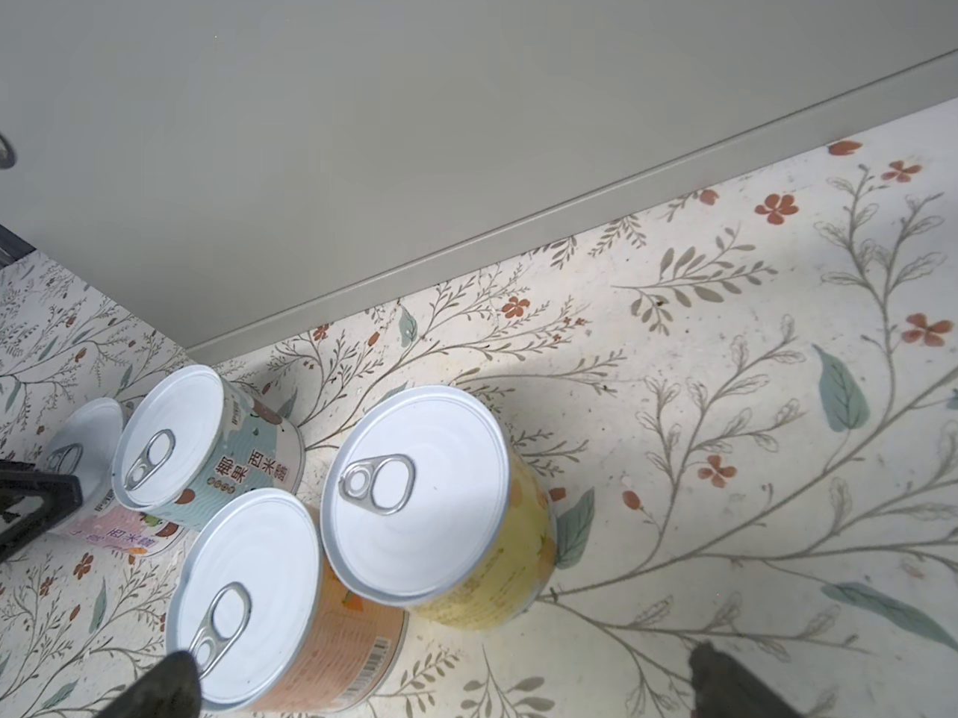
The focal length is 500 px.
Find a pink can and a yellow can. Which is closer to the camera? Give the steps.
Pink can: at (114, 528), depth ≈ 29.0 cm
Yellow can: at (438, 528), depth ≈ 16.7 cm
Compare the depths: 16.7 < 29.0
Closer: yellow can
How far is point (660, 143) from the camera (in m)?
0.24
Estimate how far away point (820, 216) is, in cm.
22.1
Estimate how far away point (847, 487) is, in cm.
17.3
